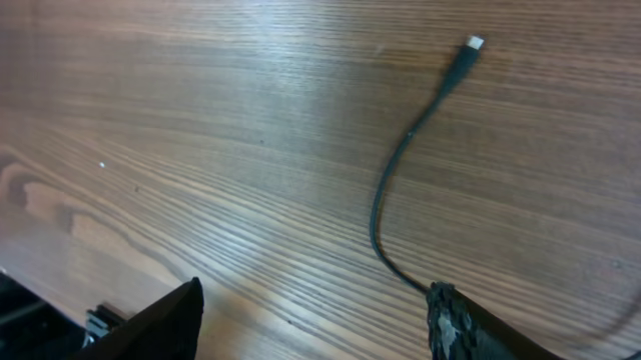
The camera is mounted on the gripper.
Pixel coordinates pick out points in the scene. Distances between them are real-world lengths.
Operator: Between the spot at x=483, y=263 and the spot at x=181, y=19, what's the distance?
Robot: Approx. 340 millimeters
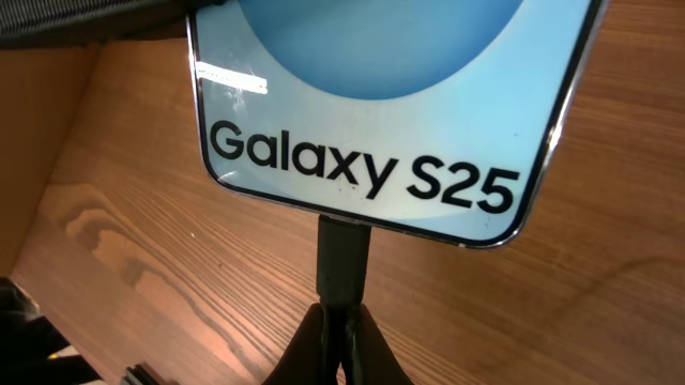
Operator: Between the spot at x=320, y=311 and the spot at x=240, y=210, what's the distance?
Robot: Approx. 393 millimeters
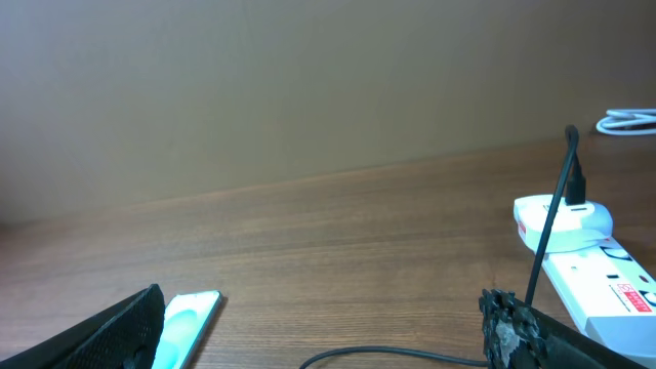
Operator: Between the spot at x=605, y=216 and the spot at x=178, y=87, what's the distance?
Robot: Approx. 654 millimeters
